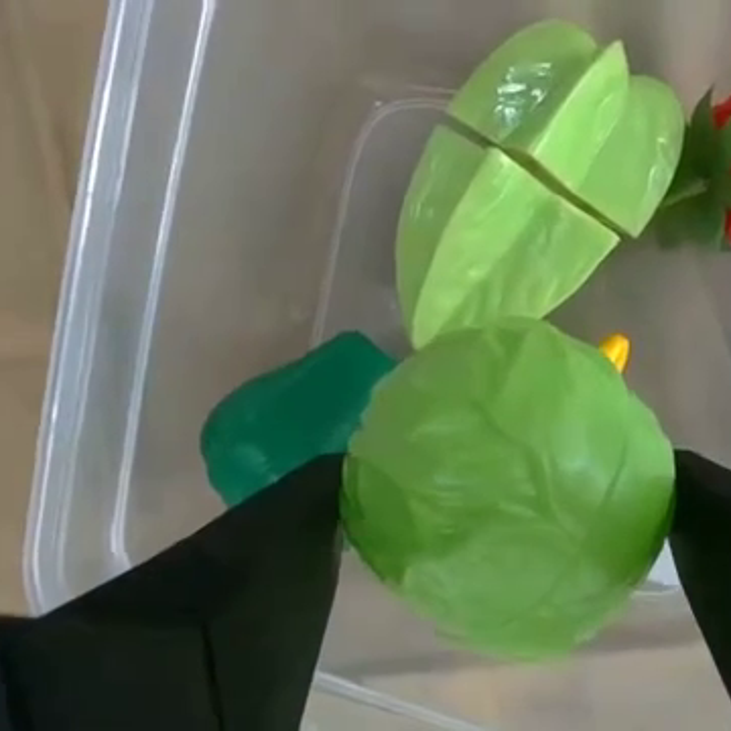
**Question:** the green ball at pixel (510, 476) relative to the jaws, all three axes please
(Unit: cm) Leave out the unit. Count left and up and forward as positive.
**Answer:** (0.3, 1.4, -2.3)

